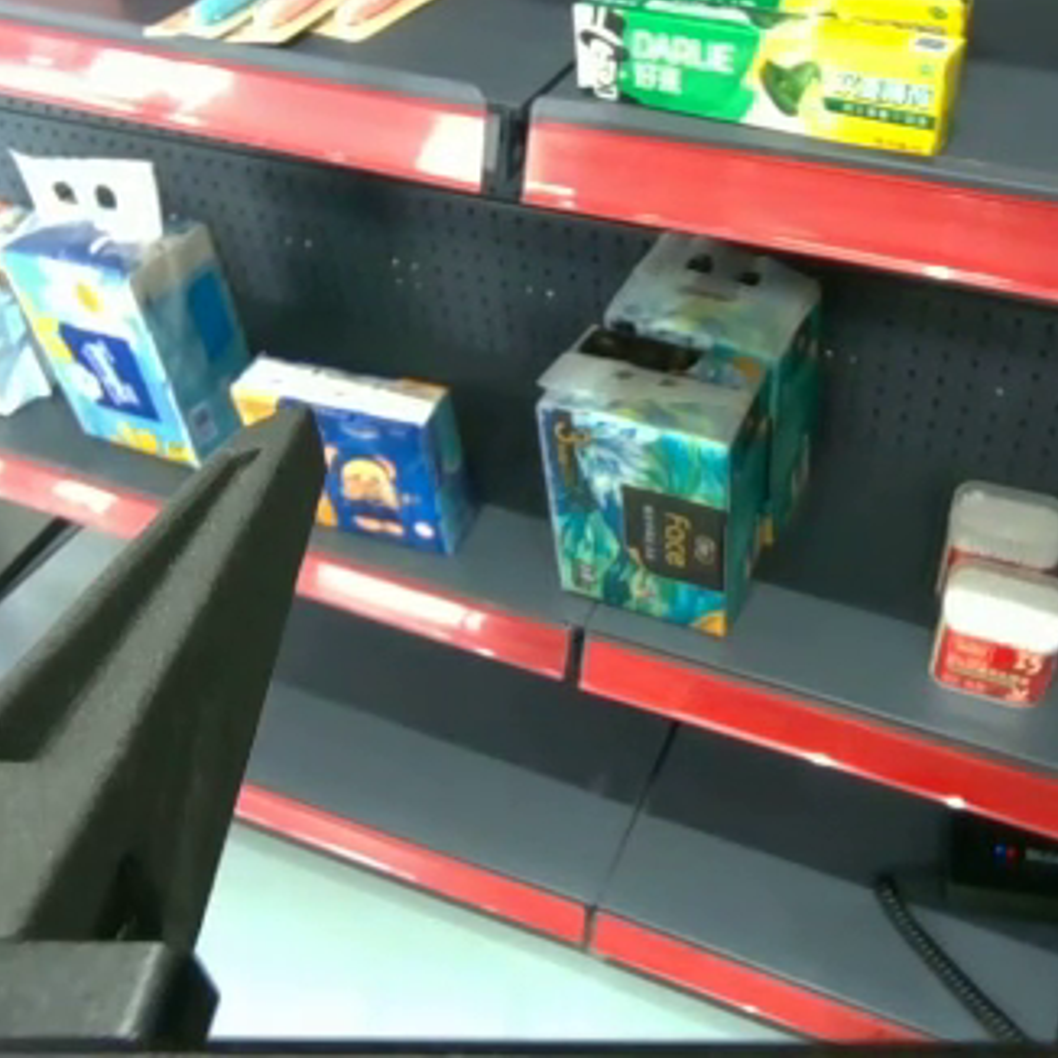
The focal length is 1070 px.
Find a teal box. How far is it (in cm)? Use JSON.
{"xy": [650, 407], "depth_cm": 65.3}
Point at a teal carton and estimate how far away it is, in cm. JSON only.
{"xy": [709, 296], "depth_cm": 73.8}
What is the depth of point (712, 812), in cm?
101.8
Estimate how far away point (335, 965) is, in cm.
97.5
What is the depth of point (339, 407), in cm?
73.2
